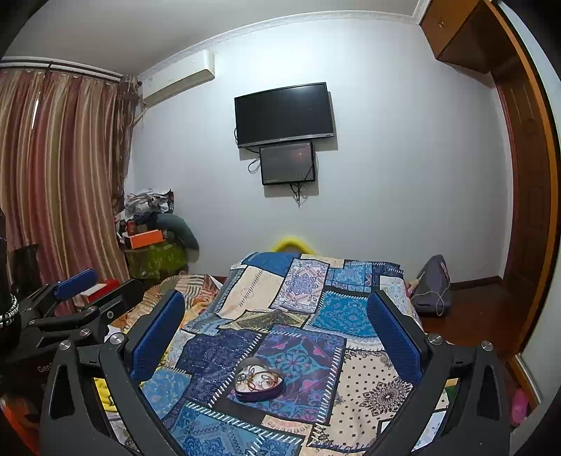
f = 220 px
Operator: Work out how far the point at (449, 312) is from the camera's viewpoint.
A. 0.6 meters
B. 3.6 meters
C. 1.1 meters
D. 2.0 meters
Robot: C
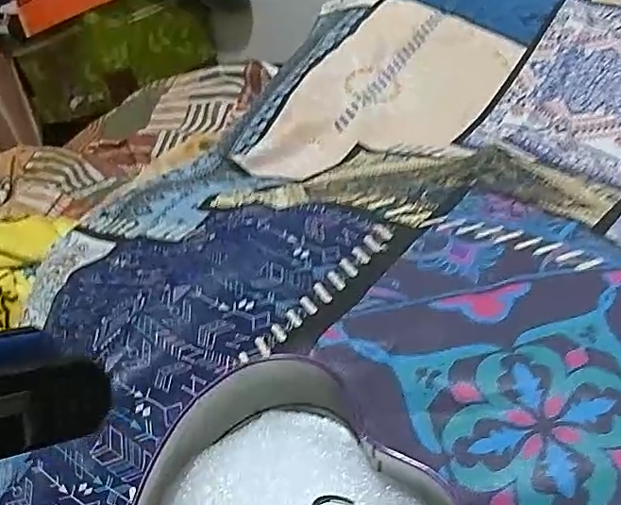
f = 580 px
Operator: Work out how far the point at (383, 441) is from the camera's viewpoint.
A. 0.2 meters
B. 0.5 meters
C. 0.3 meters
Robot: A
